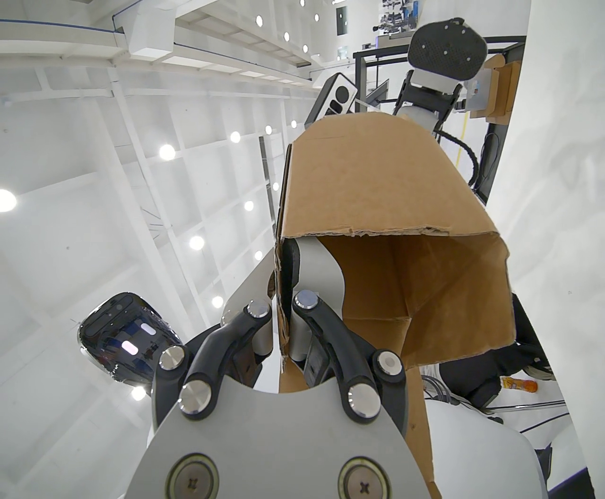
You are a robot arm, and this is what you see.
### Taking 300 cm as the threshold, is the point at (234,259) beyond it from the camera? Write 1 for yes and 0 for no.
1

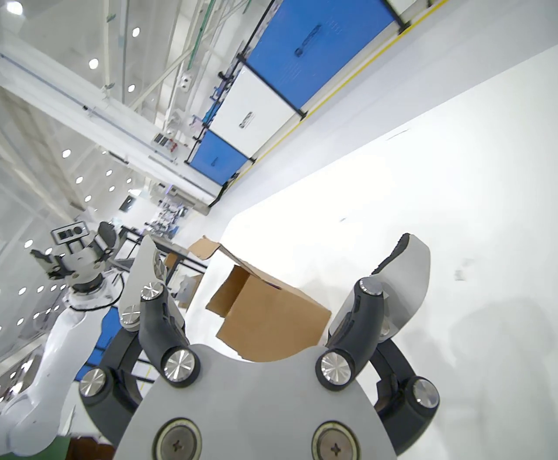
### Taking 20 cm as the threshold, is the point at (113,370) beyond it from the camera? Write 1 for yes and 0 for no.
0

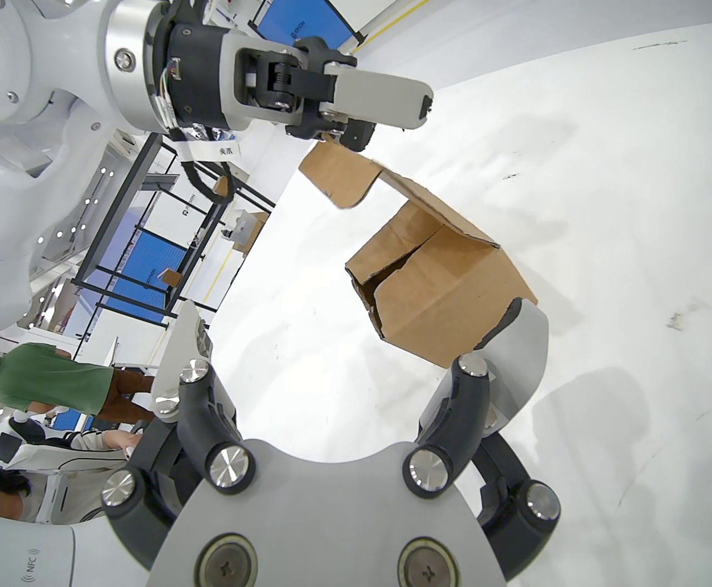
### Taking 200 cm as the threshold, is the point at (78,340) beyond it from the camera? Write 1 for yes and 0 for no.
1

